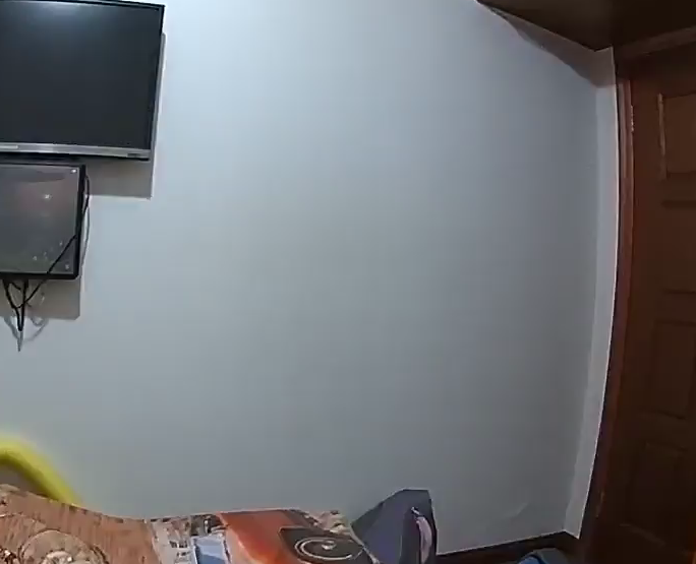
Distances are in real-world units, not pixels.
Pixel (569,49) and pixel (129,207) are 1.80 m apart.
Looking at pixel (129,99) and pixel (569,49), the one further back is pixel (569,49).
distance from pixel (129,99) to pixel (388,52) is roughly 0.84 m
Of pixel (388,52) and pixel (129,207), the one farther from the camera is pixel (388,52).
Pixel (165,325) lies at roughly 1.59 m from the camera.
